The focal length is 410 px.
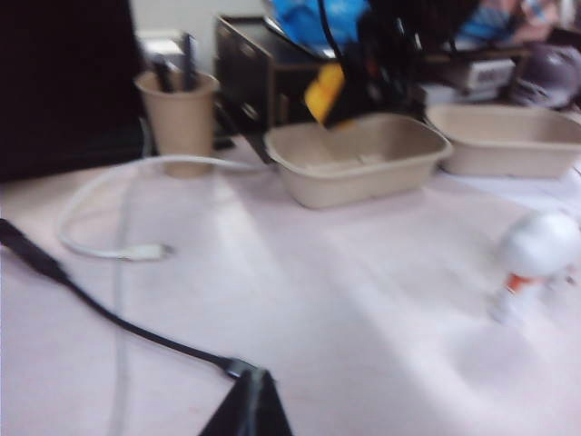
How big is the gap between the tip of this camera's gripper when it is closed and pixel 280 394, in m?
0.160

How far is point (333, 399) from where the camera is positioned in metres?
0.241

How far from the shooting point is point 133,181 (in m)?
0.424

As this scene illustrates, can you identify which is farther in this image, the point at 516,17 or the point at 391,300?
the point at 516,17

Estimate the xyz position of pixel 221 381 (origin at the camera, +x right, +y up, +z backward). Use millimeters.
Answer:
(-46, -97, -247)

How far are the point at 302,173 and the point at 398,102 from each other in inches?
3.95

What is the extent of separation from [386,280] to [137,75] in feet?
1.008

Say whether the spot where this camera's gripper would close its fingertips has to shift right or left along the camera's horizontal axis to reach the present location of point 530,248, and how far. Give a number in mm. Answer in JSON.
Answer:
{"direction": "right", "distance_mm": 146}

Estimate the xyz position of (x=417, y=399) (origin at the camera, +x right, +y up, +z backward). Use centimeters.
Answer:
(7.0, -10.6, -24.3)

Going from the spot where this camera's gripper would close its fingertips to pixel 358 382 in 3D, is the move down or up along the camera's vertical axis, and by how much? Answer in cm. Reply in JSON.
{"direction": "down", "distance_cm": 6.1}

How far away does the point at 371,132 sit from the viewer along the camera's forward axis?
476 millimetres

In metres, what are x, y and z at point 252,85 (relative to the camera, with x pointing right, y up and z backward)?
(-0.050, 0.145, -0.450)

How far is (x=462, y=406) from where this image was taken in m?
0.241

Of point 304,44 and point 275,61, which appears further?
point 304,44

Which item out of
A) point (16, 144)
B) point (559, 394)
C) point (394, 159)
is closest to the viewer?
point (559, 394)

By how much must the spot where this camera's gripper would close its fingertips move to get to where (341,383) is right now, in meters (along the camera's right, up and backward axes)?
(0.035, -0.061, -0.155)

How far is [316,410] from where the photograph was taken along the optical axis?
23.5 cm

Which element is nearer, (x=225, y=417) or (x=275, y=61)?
(x=225, y=417)

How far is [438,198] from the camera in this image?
0.428 m

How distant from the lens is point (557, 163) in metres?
0.453

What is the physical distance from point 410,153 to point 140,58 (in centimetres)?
30.2

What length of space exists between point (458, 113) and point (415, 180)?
15.7 cm

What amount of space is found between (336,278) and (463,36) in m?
0.364

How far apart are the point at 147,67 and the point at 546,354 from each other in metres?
0.477

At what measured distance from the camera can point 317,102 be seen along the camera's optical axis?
0.363 meters

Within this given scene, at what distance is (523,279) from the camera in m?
0.264

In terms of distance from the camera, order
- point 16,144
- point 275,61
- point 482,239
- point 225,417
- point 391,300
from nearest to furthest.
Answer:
point 225,417
point 391,300
point 16,144
point 482,239
point 275,61
